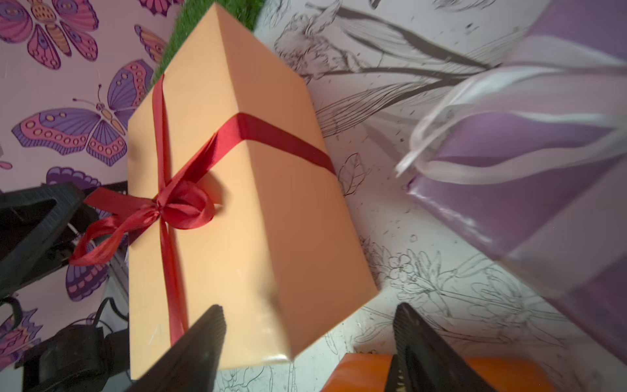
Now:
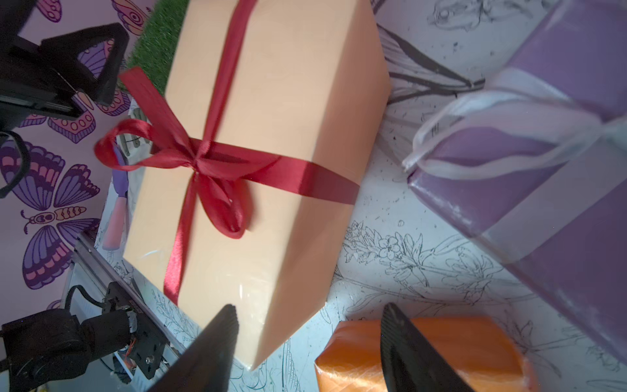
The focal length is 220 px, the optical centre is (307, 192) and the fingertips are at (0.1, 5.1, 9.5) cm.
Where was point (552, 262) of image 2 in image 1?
[614, 297]
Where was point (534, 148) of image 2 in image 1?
[575, 137]
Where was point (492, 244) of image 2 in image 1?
[524, 269]
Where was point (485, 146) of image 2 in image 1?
[503, 140]
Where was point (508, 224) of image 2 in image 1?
[546, 241]
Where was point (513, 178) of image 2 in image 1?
[547, 179]
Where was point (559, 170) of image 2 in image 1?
[616, 166]
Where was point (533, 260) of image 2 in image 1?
[584, 294]
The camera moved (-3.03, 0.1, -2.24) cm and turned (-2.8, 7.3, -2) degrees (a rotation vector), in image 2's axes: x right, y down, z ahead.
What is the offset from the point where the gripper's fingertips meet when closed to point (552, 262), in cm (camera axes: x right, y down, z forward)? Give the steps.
Same point in image 1: (614, 297)
Lens distortion: small
With the camera's turn undone = (614, 297) rotated by (2.8, -7.3, 2) degrees = (536, 279)
Disparity in y = 279 − 262 = 17 px
Pixels from centre = 279 − 192 = 87 px
Depth = (focal length × move down − pixels from centre × move ahead) ÷ disparity = (220 × 0.1 − 87 × (-2.24)) ÷ 17 = (22 − (-194.88)) ÷ 17 = 216.88 ÷ 17 = 12.8 cm
Right of the camera ≈ 14.2 cm
Down from the camera ≈ 3.8 cm
Offset = (right, down, depth) − fingertips = (14.2, 3.8, 12.8) − (0.1, 5.1, 9.5) = (14.1, -1.3, 3.3) cm
Between the fingers? no
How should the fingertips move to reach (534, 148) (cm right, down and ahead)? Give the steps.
Same point in image 1: (575, 137)
Lens distortion: small
With the camera's turn undone = (575, 137) rotated by (2.8, -7.3, 2) degrees = (518, 141)
Disparity in x = 518 − 534 = -16 px
Pixels from centre = 518 − 307 = 211 px
Depth = (focal length × move right − pixels from centre × move ahead) ÷ disparity = (220 × (-3.03) − 211 × (-2.24)) ÷ (-16) = (-666.6 − (-472.64)) ÷ (-16) = -193.96 ÷ (-16) = 12.1 cm
Right of the camera ≈ 12.5 cm
Down from the camera ≈ -2.2 cm
Offset = (right, down, depth) − fingertips = (12.5, -2.2, 12.1) − (0.1, 5.1, 9.5) = (12.4, -7.3, 2.6) cm
Between the fingers? no
